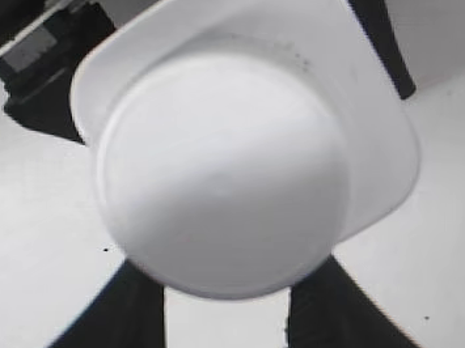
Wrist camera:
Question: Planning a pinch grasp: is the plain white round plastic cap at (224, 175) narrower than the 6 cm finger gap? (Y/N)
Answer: Y.

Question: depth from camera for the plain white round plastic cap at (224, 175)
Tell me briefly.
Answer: From the lens, the plain white round plastic cap at (224, 175) is about 9.5 cm away.

